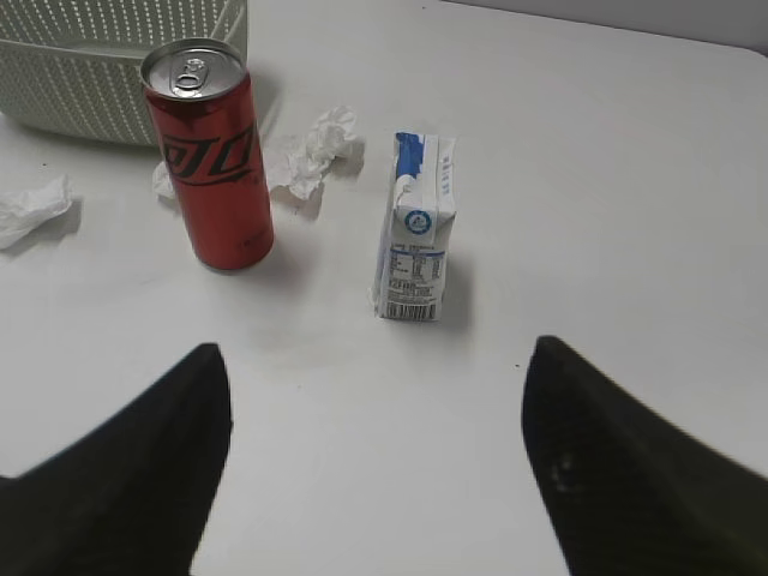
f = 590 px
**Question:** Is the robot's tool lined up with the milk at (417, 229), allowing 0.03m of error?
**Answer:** No.

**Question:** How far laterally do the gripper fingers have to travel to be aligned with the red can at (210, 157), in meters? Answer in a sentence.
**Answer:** The lateral move that lines the hand up with the red can at (210, 157) is 0.087m left.

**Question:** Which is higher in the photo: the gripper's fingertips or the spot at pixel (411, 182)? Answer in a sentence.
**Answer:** The spot at pixel (411, 182) is higher in the photo.

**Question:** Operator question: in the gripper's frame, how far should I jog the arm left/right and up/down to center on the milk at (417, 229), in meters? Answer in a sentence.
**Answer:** The alignment correction needed for the milk at (417, 229) in the end effector's frame is 0.023m right and 0.038m down.

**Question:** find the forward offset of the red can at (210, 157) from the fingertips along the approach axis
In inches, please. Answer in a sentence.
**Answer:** For the fingertips to be even with the red can at (210, 157), the arm must advance 8.5in.

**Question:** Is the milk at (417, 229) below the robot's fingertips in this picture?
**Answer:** No.

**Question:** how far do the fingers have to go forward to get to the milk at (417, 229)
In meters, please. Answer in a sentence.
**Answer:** The approach depth from the fingertips to the milk at (417, 229) is about 0.190m.

